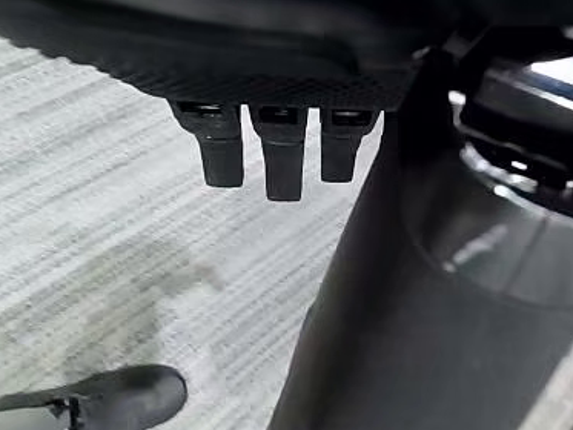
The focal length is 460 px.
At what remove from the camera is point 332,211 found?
0.676m

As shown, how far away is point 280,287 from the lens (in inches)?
25.31

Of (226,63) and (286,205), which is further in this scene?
(286,205)

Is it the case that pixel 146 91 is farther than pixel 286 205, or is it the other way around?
pixel 286 205

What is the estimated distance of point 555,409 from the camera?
29.17 inches

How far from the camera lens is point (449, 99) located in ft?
0.182

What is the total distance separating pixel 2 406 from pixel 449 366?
0.603 m

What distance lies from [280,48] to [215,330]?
584mm

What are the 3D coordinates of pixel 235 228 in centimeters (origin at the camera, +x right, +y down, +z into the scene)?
(-6.5, 1.6, 63.3)

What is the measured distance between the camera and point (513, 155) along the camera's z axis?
0.054 metres

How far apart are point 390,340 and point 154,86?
0.199 ft

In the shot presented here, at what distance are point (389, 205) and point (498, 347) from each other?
0.078ft

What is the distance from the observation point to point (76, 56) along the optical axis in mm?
71

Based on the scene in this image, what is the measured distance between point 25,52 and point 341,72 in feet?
2.072

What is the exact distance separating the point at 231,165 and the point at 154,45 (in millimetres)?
112

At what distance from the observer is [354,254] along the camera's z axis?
73 mm

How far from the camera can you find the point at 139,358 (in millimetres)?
586

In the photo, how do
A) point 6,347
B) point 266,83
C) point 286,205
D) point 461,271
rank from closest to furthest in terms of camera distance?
point 461,271 < point 266,83 < point 6,347 < point 286,205

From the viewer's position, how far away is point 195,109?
0.125 metres

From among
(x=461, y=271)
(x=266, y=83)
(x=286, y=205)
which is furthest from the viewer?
(x=286, y=205)

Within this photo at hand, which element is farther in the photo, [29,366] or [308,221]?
[308,221]

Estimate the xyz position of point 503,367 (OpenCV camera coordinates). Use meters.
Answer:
(0.029, 0.021, 0.061)

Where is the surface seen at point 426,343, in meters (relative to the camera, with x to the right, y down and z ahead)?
(0.019, 0.018, 0.064)
